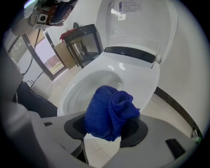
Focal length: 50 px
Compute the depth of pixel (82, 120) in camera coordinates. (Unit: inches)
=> 2.5 in.
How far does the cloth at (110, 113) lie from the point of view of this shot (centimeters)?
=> 6.8 cm.
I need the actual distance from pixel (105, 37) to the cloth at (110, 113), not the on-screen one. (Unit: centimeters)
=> 44.8 cm.
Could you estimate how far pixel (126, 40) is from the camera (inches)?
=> 9.3 in.
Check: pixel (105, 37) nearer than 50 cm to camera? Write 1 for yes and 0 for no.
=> 1
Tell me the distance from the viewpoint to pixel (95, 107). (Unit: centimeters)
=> 7.4 cm.
